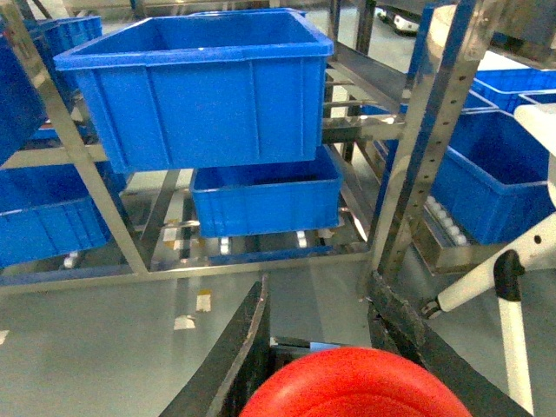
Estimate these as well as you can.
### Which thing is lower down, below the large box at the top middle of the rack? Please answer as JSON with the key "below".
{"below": "a smaller blue bin"}

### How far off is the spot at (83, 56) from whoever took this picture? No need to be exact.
About 43 cm

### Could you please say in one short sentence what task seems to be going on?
The robot seems to be moving a rounded red object near a rack of storage bins, perhaps to put it away.

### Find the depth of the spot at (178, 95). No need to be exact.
About 47 cm

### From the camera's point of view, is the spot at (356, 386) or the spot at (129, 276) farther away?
The spot at (129, 276)

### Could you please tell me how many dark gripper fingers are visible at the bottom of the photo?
There are two dark gripper fingers visible.

